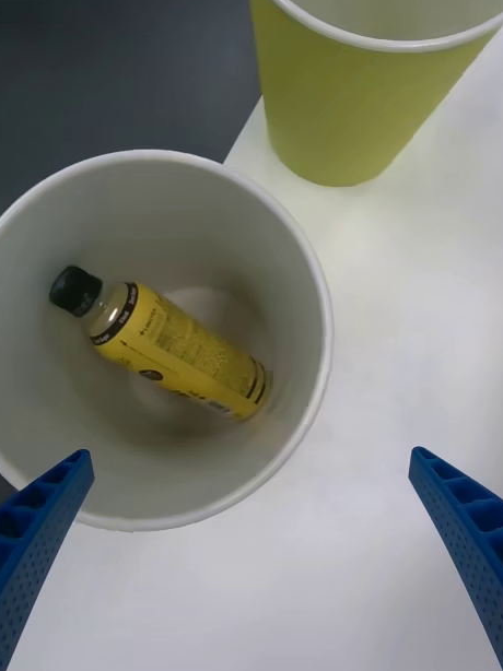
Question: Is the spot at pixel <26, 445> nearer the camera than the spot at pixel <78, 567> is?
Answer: Yes

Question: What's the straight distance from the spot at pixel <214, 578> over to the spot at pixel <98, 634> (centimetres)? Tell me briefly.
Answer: My estimate is 12.8 centimeters.

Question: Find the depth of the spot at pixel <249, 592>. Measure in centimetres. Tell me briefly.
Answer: 42.5 centimeters or so.

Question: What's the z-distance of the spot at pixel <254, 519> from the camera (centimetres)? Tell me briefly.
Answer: That's 43.4 centimeters.

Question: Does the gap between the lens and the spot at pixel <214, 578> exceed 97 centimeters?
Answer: No

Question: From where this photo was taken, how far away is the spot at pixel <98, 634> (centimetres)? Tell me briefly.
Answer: I'd estimate 42.4 centimeters.

